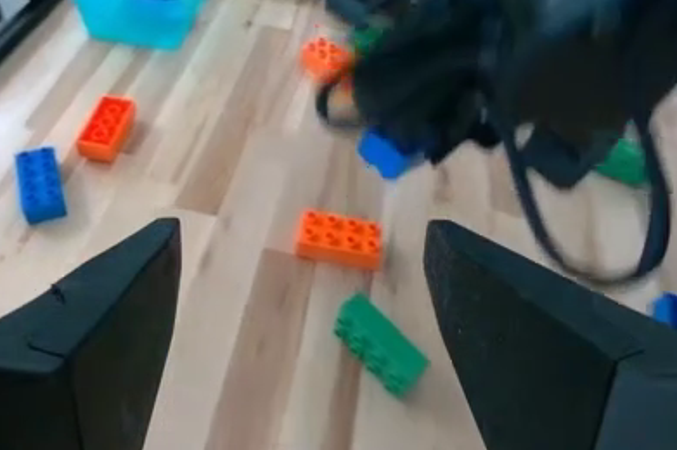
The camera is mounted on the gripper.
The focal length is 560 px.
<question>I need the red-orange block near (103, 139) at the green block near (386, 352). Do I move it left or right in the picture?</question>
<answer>Right</answer>
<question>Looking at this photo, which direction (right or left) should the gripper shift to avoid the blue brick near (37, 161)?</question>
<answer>Right</answer>
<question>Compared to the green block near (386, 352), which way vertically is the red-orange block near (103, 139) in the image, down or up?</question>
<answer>Up</answer>
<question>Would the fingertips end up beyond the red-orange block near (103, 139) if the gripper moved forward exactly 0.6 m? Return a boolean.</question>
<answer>True</answer>
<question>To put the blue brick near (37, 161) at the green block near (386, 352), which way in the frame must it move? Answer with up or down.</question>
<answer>Down</answer>
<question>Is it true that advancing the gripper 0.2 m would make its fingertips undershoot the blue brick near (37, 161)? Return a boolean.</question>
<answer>True</answer>
